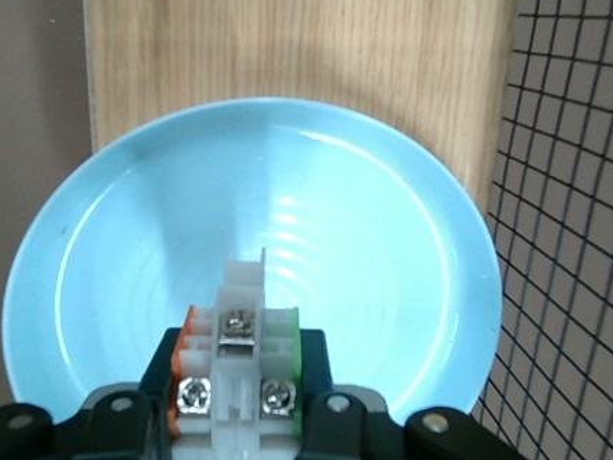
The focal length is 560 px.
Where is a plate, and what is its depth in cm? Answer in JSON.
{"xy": [371, 235], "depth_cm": 21.4}
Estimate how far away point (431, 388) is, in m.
0.235
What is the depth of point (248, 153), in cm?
19.8
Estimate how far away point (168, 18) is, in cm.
18.9
